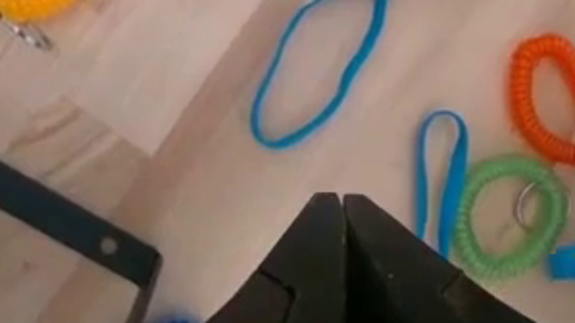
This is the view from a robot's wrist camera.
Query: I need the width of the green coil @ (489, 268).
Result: 1.9 inches
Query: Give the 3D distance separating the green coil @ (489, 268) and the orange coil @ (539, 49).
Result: 3.6 inches
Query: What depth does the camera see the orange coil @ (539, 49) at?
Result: 10.0 inches
